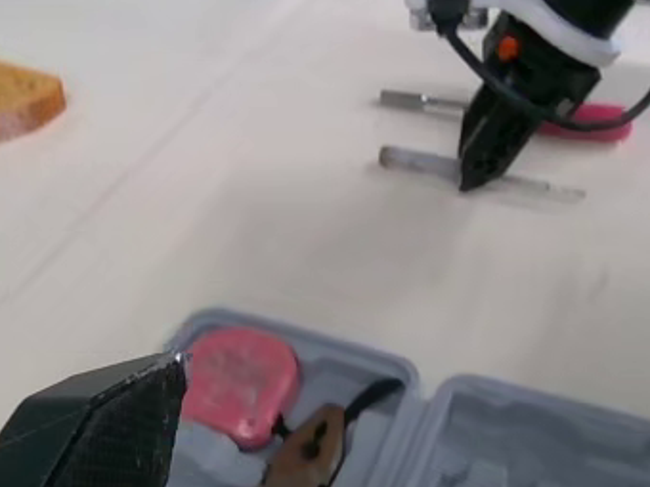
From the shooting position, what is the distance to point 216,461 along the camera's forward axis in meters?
0.316

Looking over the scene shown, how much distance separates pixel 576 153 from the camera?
0.504m

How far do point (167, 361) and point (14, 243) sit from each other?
15.71 inches

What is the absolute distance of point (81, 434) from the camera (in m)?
0.070

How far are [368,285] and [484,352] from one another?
0.077 meters

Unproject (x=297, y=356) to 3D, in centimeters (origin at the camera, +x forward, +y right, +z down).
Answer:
(35.6, -1.3, 5.3)

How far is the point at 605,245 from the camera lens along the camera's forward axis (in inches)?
17.04

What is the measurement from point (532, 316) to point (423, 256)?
0.073 meters

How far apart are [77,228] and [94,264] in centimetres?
4.0

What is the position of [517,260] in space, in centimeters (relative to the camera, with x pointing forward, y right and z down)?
(42.5, 10.9, 1.0)

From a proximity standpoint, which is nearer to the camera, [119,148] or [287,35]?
[119,148]

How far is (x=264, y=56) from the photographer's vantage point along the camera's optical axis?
2.070 feet

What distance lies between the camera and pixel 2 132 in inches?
21.24

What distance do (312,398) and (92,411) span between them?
0.918 feet

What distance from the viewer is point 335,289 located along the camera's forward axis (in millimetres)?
413

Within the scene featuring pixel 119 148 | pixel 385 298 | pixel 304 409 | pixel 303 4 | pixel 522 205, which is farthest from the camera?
pixel 303 4

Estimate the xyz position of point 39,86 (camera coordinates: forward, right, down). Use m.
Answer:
(0.556, -0.199, -0.108)

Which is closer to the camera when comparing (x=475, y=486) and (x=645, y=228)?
(x=475, y=486)

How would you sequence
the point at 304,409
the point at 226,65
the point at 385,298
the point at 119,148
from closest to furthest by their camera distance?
1. the point at 304,409
2. the point at 385,298
3. the point at 119,148
4. the point at 226,65

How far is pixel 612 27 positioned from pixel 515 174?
10.9 cm

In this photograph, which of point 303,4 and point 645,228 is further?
point 303,4

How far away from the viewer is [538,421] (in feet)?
1.050

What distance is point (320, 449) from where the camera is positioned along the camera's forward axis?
0.314m
